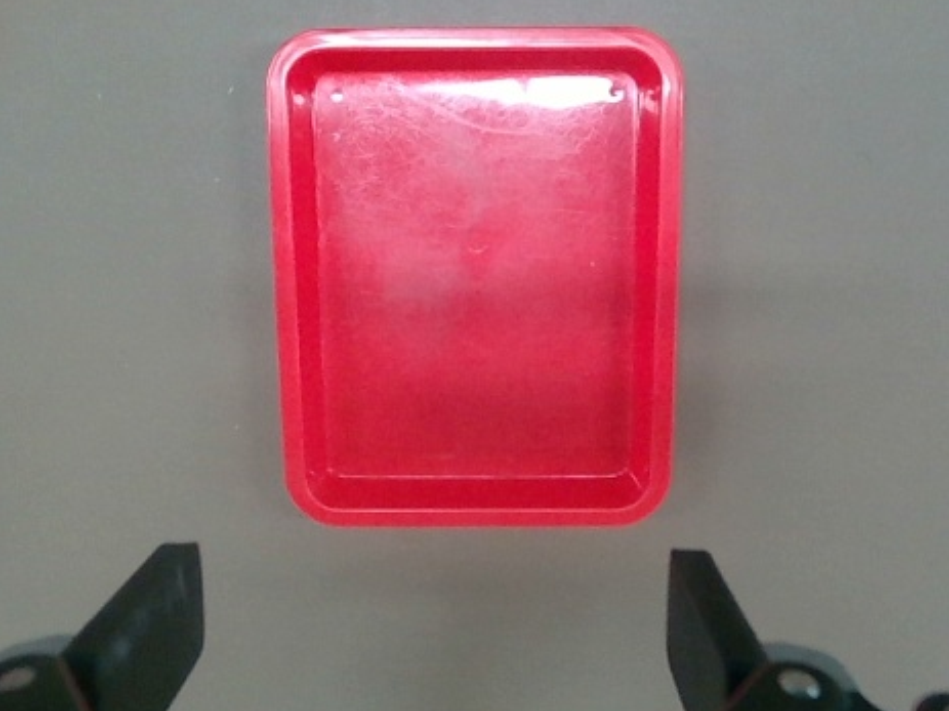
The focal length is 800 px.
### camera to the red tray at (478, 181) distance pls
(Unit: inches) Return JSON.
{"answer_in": 21.2}

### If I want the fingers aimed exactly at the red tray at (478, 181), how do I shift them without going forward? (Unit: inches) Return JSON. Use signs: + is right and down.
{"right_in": 0.1, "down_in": -3.2}

